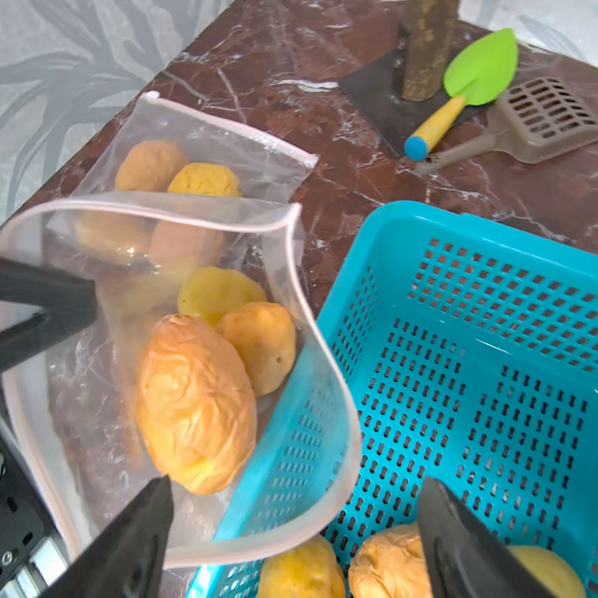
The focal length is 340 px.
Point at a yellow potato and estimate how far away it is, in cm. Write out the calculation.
Position in the image: (258, 329)
Endpoints: (243, 305), (285, 377)
Apparent span = sqrt((285 - 243)^2 + (377 - 305)^2) = 83 px
Actual span ≈ 5.1 cm
Depth = focal length * actual span / apparent span = 340 * 5.1 / 83 = 20.9 cm
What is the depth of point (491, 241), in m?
0.23
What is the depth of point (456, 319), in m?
0.31
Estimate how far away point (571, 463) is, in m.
0.27
